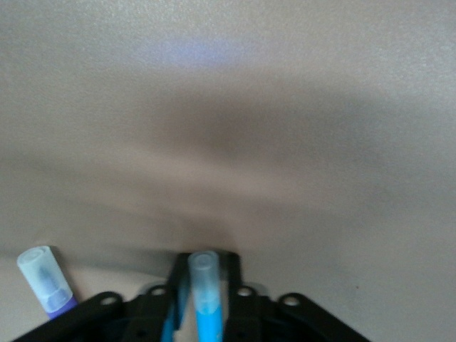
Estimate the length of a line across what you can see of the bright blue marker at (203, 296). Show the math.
True span ≈ 1.4 cm
Opposite edges: (193, 297), (220, 296)
Apparent span = √((220 - 193)² + (297 - 296)²) = 27 px
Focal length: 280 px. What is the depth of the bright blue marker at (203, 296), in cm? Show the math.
Depth = focal length × true span / apparent span = 280 × 1.4 / 27 = 14.5 cm
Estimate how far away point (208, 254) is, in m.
0.150
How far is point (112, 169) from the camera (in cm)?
13.5
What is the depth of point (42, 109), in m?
0.123
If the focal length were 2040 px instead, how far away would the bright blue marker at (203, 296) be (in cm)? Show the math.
Depth = focal length × true span / apparent span = 2040 × 1.4 / 27 = 105.8 cm
